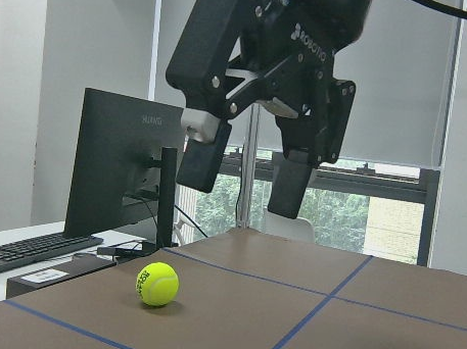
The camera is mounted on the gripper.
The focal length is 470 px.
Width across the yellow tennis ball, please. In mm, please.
68
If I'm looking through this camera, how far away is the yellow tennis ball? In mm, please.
747
